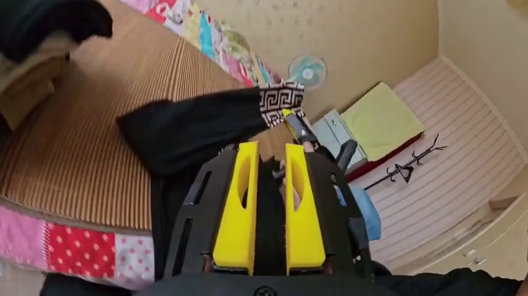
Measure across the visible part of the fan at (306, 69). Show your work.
True size ≈ 33.8 cm
Opposite edges: (292, 61), (324, 80)
Size in the image = √((324 − 292)² + (80 − 61)²) = 37 px
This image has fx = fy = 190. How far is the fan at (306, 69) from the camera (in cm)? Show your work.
Depth = focal length × true size / size in the image = 190 × 33.8 / 37 = 173.6 cm
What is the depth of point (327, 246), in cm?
6.6
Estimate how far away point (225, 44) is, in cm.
113.8
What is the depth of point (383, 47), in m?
1.918
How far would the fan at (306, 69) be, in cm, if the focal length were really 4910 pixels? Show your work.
Depth = focal length × true size / size in the image = 4910 × 33.8 / 37 = 4485.4 cm
